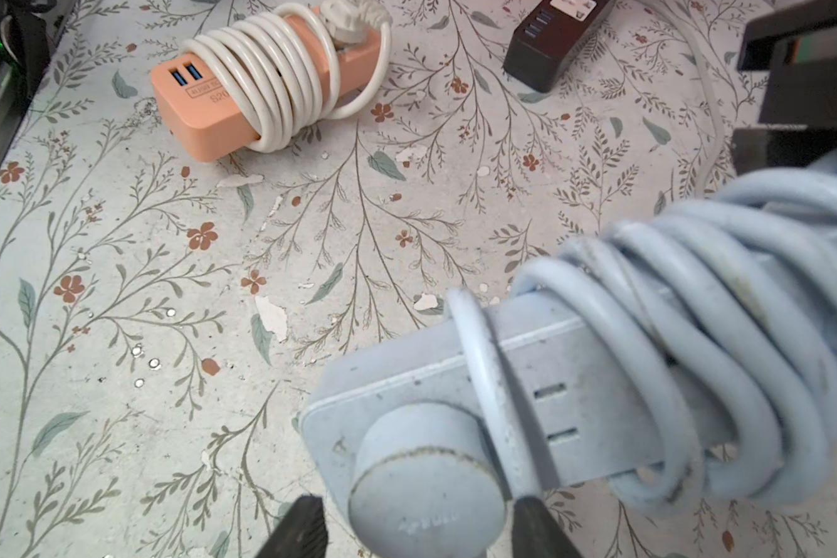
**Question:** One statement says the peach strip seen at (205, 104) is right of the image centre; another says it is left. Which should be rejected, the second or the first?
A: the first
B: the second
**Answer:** A

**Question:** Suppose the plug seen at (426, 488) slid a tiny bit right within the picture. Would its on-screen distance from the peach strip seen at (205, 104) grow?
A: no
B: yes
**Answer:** B

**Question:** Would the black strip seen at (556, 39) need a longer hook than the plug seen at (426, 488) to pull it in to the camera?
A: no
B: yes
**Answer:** B

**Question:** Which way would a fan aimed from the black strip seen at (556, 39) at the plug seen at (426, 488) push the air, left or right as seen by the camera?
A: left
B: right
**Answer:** A

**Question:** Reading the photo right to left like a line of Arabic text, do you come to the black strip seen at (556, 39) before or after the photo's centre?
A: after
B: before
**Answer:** B

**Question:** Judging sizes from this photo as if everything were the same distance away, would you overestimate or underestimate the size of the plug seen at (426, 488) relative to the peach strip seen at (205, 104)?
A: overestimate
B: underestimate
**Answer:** A

